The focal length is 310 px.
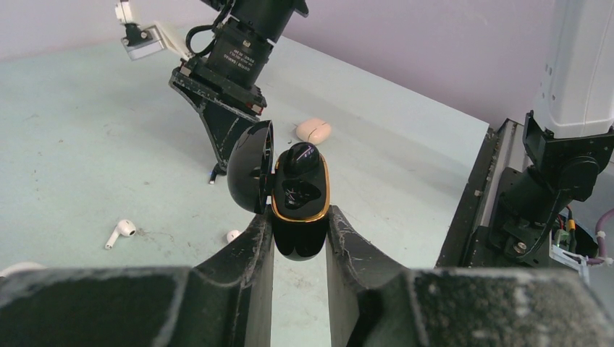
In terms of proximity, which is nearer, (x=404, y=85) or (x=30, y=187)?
(x=30, y=187)

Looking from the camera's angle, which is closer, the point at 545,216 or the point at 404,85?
the point at 545,216

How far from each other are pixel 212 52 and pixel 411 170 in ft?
1.054

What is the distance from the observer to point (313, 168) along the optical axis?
0.433 feet

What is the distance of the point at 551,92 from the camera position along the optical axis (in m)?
0.316

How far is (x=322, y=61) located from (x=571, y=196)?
545mm

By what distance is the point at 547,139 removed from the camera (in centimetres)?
33.3

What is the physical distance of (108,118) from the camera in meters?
0.438

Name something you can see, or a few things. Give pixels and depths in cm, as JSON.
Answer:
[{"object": "charging case", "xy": [298, 210], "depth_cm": 11.6}, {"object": "dark bud", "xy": [300, 155], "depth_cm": 13.3}]

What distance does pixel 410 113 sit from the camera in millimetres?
615

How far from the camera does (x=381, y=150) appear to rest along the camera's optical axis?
0.499 meters

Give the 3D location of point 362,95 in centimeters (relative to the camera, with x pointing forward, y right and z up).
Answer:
(63.3, 10.8, 16.0)

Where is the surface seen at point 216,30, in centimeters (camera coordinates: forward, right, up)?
(32.0, -9.6, 14.8)

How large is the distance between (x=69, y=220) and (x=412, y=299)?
371 millimetres

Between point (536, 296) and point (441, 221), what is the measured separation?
0.403 m

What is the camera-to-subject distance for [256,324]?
7.3 centimetres

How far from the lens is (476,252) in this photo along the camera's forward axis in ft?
1.207

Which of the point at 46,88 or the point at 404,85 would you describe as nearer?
the point at 46,88
